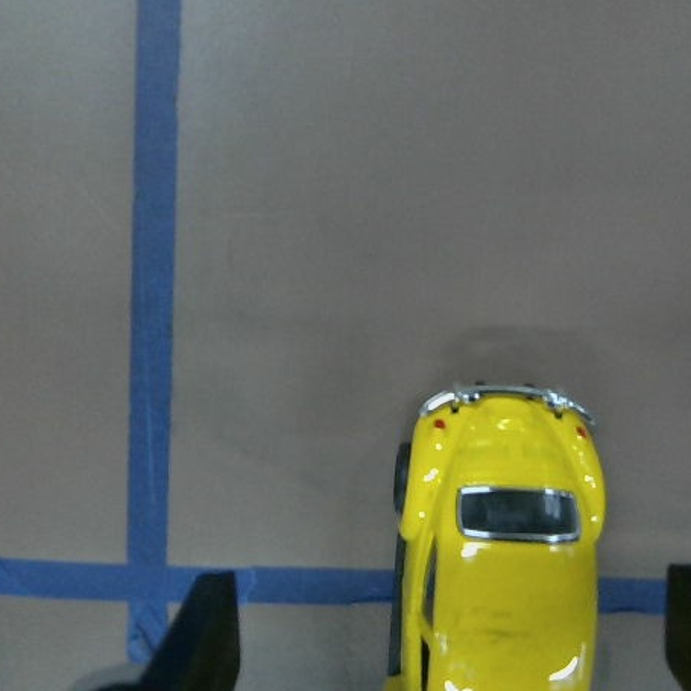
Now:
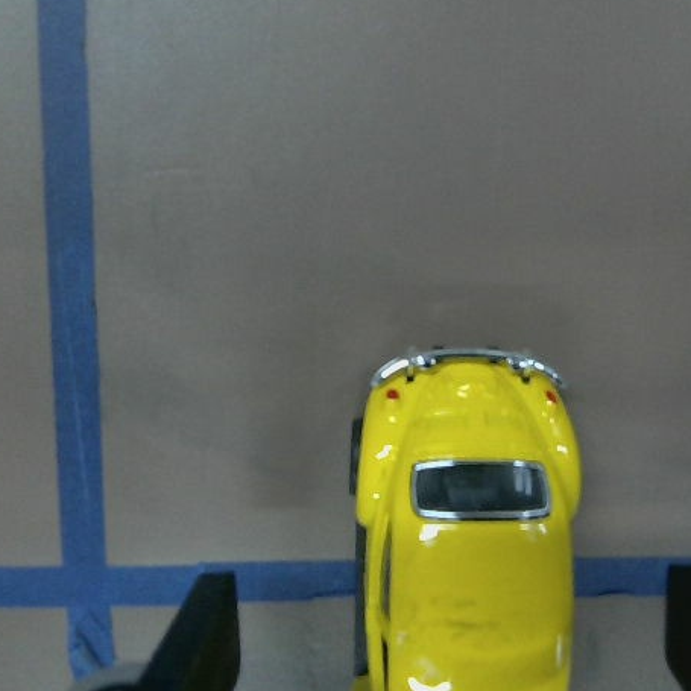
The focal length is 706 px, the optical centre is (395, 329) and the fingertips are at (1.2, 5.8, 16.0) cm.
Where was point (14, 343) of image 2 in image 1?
[97, 362]
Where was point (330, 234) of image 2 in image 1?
[386, 276]
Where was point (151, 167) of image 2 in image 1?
[229, 211]
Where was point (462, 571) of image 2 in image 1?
[499, 585]
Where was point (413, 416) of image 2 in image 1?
[458, 445]
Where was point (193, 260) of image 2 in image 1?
[262, 294]
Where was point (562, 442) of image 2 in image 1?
[590, 473]
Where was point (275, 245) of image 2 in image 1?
[337, 284]
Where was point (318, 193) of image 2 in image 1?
[377, 239]
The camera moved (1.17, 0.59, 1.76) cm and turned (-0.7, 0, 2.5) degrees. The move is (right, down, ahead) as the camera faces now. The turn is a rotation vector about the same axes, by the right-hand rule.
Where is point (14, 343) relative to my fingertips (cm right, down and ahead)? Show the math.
Match in image 1: (97, 362)
Lens distortion: small
Without the rotation = (97, 362) rotated by (0.7, 0, -2.5) degrees = (99, 366)
Disparity in x = 99 - 14 = 85 px
Pixels from centre = 99 - 395 = -296 px
Depth = (focal length * move right - pixels from centre * move ahead) / disparity = (706 * 1.17 - (-296) * 1.76) / 85 = (826.02 - (-520.96)) / 85 = 1346.98 / 85 = 15.8 cm
Right of the camera = (x - centre x) * depth / focal length = (14 - 395) * 15.8 / 706 = -8.5 cm
Down from the camera = (y - centre y) * depth / focal length = (343 - 329) * 15.8 / 706 = 0.3 cm
From the fingertips = (right, down, depth) - fingertips = (-8.5, 0.3, 15.8) - (1.2, 5.8, 16.0) = (-9.7, -5.5, -0.2) cm
If I closed now, would that point be between the fingertips? no
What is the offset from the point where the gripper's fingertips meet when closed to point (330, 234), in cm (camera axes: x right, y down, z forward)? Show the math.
Match in image 1: (386, 276)
Lens distortion: small
Without the rotation = (386, 276) rotated by (0.7, 0, -2.5) degrees = (383, 268)
Disparity in x = 383 - 330 = 53 px
Pixels from centre = 383 - 395 = -12 px
Depth = (focal length * move right - pixels from centre * move ahead) / disparity = (706 * 1.17 - (-12) * 1.76) / 53 = (826.02 - (-21.12)) / 53 = 847.14 / 53 = 16.0 cm
Right of the camera = (x - centre x) * depth / focal length = (330 - 395) * 16.0 / 706 = -1.5 cm
Down from the camera = (y - centre y) * depth / focal length = (234 - 329) * 16.0 / 706 = -2.2 cm
From the fingertips = (right, down, depth) - fingertips = (-1.5, -2.2, 16.0) - (1.2, 5.8, 16.0) = (-2.7, -8.0, 0.0) cm
If I closed now, would that point be between the fingertips? no
